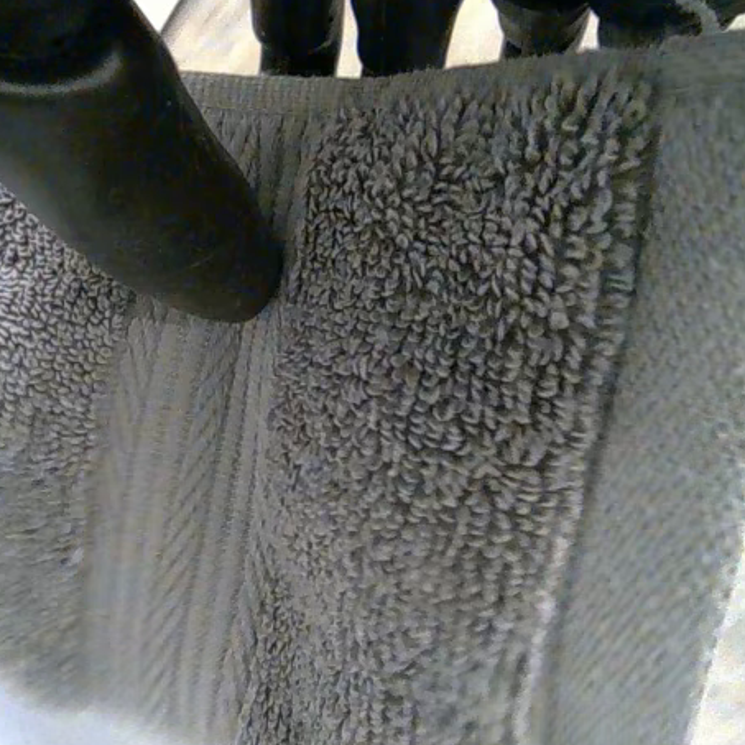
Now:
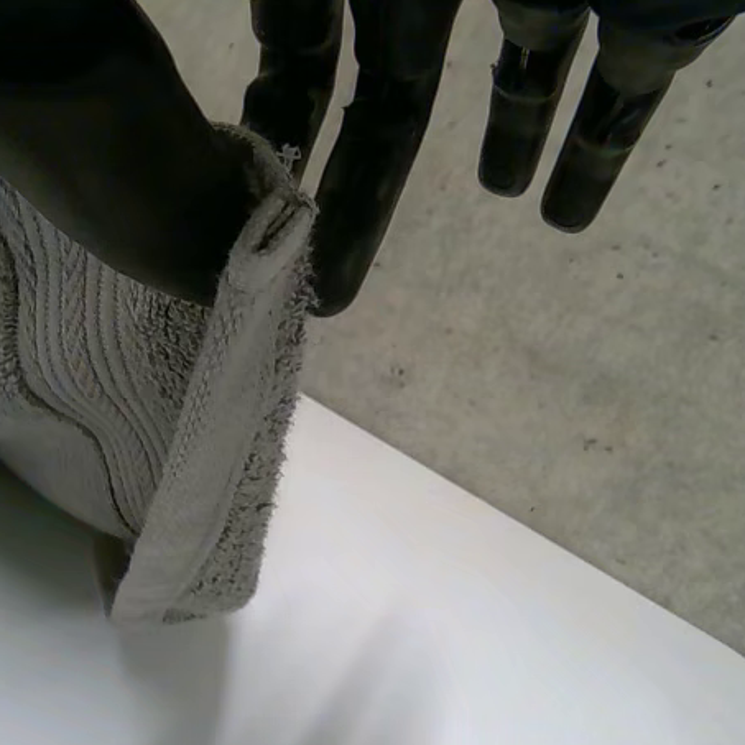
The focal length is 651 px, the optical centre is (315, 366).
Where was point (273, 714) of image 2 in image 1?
out of view
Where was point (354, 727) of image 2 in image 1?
out of view
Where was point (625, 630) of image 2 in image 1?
out of view
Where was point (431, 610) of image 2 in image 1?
out of view
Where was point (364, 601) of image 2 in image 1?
out of view
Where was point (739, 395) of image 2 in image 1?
out of view
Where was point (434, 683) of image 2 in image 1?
out of view
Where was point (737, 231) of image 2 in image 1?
out of view
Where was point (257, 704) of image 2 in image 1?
out of view
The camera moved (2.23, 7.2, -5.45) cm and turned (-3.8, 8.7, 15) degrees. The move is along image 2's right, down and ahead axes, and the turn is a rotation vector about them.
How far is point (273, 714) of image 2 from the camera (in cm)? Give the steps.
Same point in image 1: out of view, so can't triangulate
Depth by eye ≈ 39.1 cm
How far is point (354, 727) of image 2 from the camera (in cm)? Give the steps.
Same point in image 1: out of view, so can't triangulate
Depth by eye ≈ 40.4 cm
